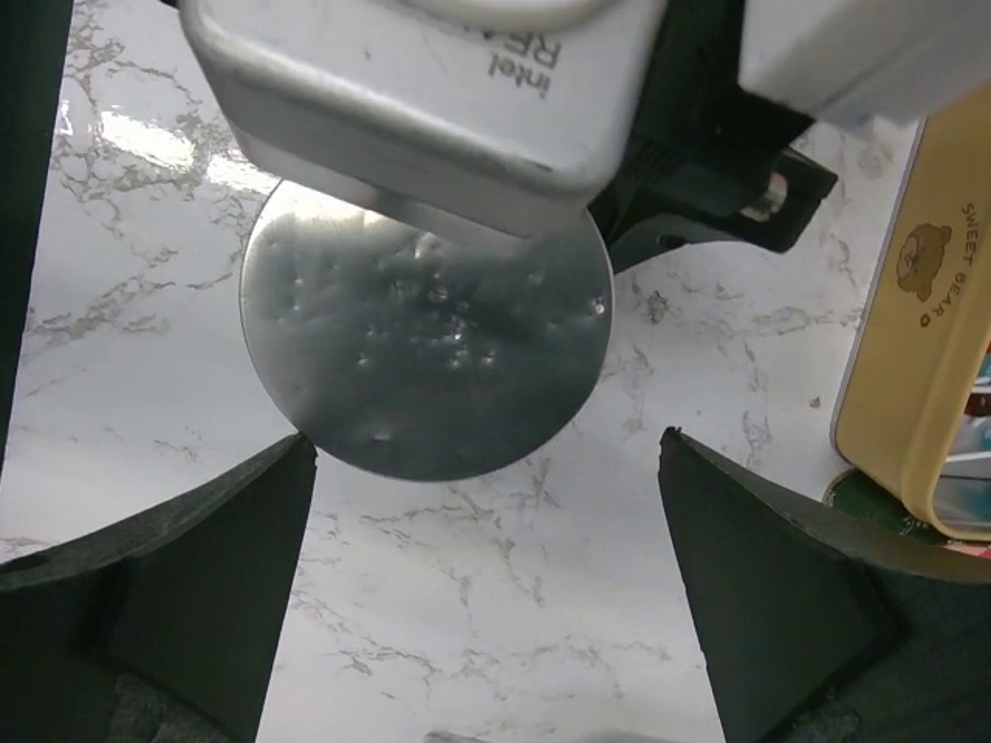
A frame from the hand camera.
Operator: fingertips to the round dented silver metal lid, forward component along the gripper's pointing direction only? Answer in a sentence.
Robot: Along the tool axis, the round dented silver metal lid sits beyond the tool tip by 1.0 cm.
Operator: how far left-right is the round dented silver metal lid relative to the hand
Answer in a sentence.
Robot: To be in line with the round dented silver metal lid, the fingertips should slide 1.2 cm left.
